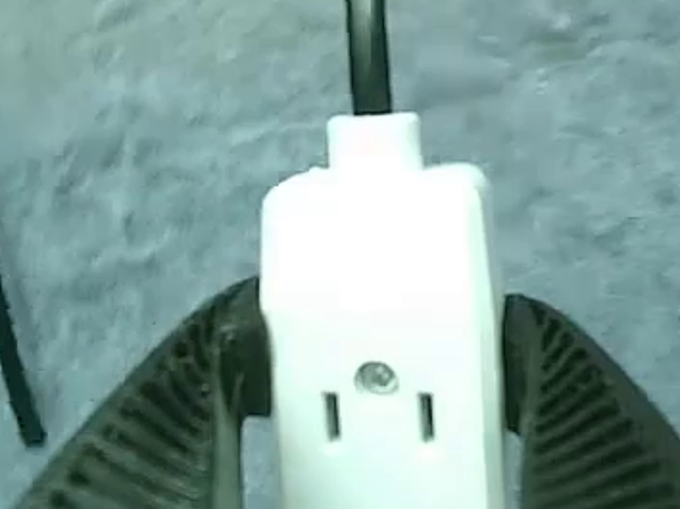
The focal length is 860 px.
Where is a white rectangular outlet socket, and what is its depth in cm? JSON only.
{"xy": [377, 269], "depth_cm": 11.5}
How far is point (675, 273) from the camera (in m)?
0.200
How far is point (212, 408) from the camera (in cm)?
10.3
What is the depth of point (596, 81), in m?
0.201
